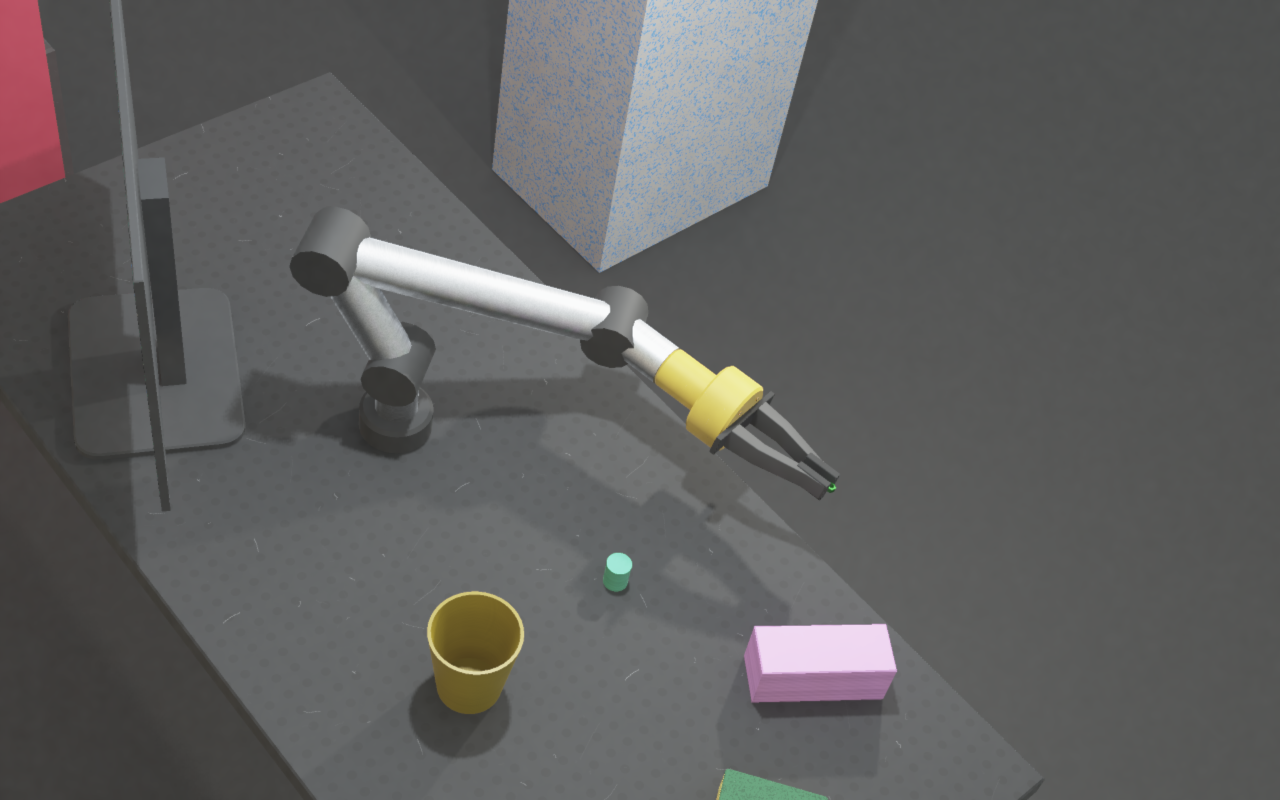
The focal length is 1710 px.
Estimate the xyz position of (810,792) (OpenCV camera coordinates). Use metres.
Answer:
(0.156, 0.359, 1.561)

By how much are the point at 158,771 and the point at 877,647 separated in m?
1.034

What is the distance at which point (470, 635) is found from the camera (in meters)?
1.613

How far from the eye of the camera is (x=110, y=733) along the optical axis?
7.264ft

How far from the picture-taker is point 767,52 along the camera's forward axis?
9.023 ft

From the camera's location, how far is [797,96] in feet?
10.621

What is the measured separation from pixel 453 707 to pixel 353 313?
0.390 meters

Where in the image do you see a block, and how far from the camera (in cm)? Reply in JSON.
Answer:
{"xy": [819, 663], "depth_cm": 162.6}

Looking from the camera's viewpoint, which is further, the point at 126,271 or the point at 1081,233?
the point at 1081,233

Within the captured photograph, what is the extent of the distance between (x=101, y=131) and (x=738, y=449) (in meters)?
1.652

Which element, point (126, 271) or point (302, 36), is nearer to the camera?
point (126, 271)

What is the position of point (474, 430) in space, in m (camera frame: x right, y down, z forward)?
(-0.176, 0.032, 1.818)

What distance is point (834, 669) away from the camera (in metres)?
1.624

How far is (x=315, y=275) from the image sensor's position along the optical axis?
161.0 cm

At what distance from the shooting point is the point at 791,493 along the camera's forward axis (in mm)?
2625

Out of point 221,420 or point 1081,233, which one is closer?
point 221,420

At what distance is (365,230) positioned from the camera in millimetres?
1633

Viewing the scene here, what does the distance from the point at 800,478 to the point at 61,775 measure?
108.3 cm

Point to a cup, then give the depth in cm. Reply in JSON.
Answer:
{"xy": [473, 646], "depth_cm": 162.4}
